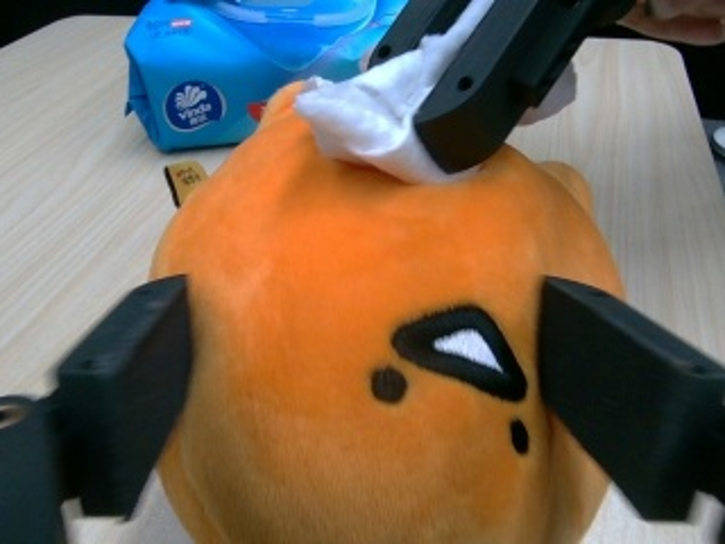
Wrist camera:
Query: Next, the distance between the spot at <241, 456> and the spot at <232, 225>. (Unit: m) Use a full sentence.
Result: A straight line from the spot at <241, 456> to the spot at <232, 225> would be 0.043 m long.
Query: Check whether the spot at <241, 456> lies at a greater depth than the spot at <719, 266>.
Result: No.
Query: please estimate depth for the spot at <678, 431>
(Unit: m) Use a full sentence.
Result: The depth of the spot at <678, 431> is 0.064 m.
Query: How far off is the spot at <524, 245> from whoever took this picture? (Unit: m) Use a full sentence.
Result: The camera is separated from the spot at <524, 245> by 0.095 m.
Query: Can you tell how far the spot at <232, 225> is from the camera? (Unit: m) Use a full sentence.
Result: The range from the camera to the spot at <232, 225> is 0.095 m.
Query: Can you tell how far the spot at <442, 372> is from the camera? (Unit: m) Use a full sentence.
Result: The spot at <442, 372> has a depth from the camera of 0.088 m.
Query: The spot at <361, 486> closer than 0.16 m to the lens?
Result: Yes.
